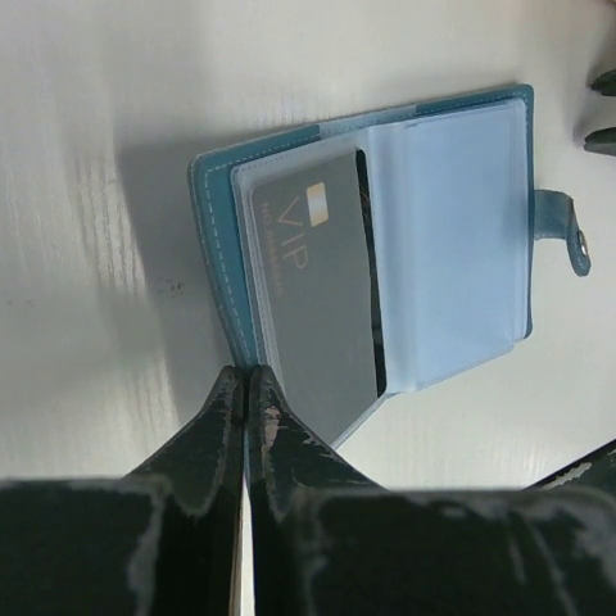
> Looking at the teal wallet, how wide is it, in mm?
~99 millimetres.
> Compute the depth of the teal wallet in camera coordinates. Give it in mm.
~178 millimetres.
